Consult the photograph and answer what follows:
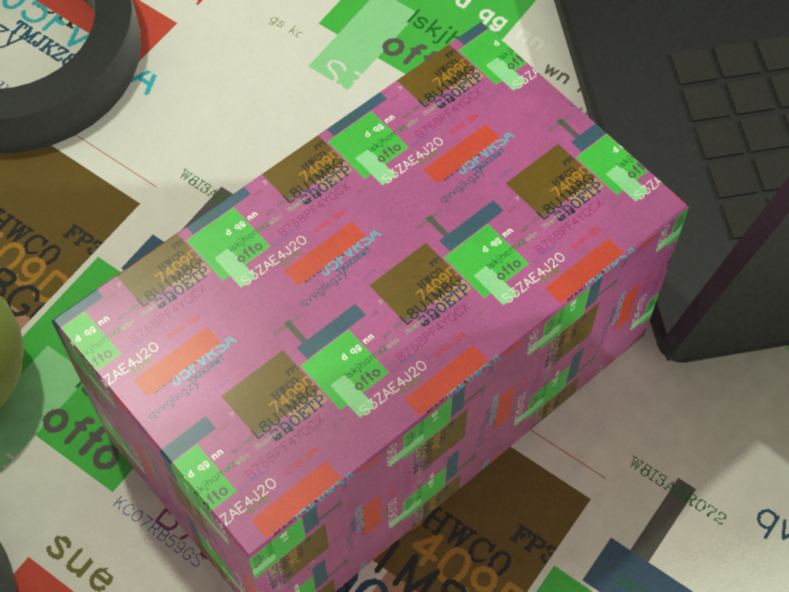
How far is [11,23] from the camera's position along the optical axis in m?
0.61

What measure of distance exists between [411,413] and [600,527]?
11.9 cm

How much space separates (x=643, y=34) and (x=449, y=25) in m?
0.09

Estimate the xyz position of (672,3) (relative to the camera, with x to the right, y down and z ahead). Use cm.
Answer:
(12.1, -12.7, 60.3)

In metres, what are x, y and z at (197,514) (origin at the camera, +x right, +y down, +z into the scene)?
(-0.062, 0.069, 0.437)

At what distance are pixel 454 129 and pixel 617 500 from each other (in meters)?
0.15

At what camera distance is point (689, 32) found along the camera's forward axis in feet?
1.95

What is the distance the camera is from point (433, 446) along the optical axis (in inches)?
17.65

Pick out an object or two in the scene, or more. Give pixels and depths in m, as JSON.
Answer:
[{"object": "box", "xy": [376, 316], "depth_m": 0.436}]

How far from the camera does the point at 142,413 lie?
0.42m

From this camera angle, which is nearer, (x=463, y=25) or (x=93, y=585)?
(x=93, y=585)

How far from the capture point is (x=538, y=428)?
1.715 feet

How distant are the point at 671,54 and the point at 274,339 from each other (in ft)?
0.81

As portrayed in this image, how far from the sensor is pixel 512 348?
1.417 feet

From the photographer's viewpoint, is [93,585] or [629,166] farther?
[93,585]

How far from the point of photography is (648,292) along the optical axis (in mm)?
497

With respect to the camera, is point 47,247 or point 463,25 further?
point 463,25

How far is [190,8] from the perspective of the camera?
2.027 ft
